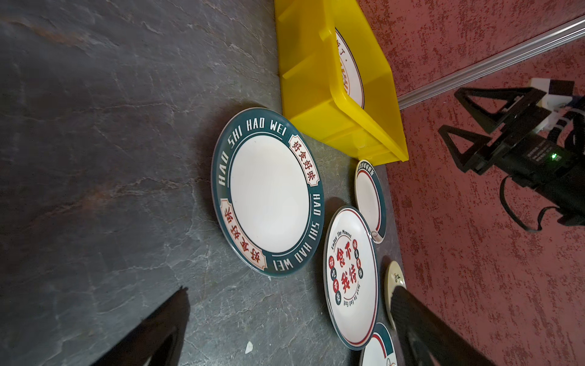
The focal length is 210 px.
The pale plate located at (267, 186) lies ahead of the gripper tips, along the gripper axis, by 151 mm.
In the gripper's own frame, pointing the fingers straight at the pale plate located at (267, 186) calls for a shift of 27 mm to the left and 26 mm down.
